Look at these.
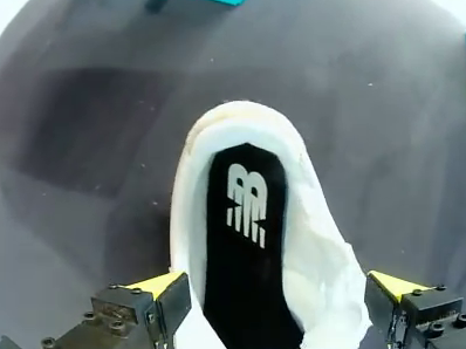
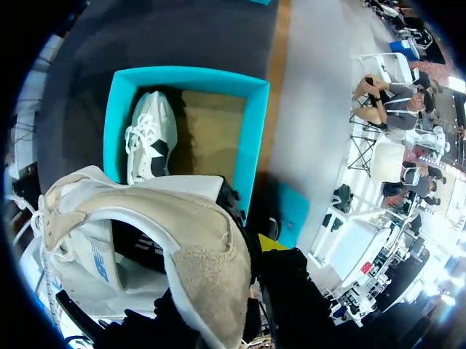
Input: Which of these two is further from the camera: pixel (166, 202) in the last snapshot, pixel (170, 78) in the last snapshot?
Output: Pixel (170, 78) in the last snapshot is the farther one.
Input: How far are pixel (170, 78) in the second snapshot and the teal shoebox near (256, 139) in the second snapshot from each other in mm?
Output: The distance is about 216 mm.
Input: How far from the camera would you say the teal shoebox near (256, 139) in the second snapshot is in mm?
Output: That's 281 mm.
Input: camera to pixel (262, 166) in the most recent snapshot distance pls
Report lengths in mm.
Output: Close to 1266 mm.
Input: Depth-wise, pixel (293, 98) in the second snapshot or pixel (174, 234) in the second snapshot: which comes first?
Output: Pixel (174, 234) in the second snapshot is closer to the camera.
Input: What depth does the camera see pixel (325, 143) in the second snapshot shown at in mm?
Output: Roughly 668 mm from the viewpoint.
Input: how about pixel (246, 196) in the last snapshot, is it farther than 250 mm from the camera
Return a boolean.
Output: true
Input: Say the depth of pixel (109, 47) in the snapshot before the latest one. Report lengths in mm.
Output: The camera is 265 mm from pixel (109, 47) in the snapshot before the latest one.
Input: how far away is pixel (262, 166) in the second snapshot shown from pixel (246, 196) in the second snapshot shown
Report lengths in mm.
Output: My estimate is 973 mm.
